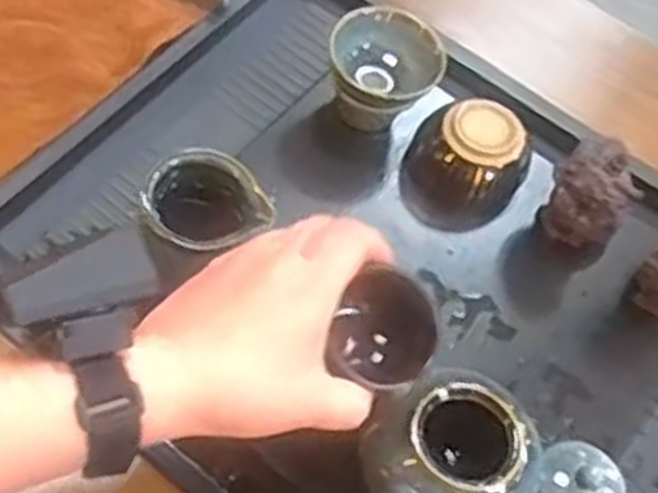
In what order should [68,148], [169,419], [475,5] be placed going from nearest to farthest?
[169,419]
[68,148]
[475,5]

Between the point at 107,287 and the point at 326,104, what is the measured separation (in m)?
0.33

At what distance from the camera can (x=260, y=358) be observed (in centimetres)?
40.1

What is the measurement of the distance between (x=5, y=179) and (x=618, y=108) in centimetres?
44.1

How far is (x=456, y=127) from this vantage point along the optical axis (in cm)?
63.4

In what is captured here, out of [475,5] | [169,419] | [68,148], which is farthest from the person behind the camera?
[475,5]

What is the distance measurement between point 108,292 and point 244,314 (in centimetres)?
6.3

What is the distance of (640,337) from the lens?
2.112 ft

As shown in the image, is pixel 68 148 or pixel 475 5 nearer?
pixel 68 148

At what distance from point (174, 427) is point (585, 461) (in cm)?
27.1

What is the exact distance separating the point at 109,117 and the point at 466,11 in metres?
0.30

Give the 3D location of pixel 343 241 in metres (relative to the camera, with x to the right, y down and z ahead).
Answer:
(0.004, -0.002, 0.435)

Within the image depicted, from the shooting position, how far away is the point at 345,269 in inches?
17.03

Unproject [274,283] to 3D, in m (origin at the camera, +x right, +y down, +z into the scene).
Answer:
(-0.025, 0.016, 0.412)

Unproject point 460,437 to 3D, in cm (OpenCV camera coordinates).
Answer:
(7.1, 10.9, 55.0)

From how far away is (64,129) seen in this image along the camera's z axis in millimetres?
607

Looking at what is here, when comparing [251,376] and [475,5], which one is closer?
[251,376]

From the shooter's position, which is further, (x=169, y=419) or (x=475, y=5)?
(x=475, y=5)

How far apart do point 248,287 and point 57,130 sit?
0.854 feet

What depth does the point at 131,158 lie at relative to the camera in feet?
2.02

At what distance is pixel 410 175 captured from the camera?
2.161ft

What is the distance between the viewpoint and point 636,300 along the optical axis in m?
0.64

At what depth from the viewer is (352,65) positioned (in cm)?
64.7
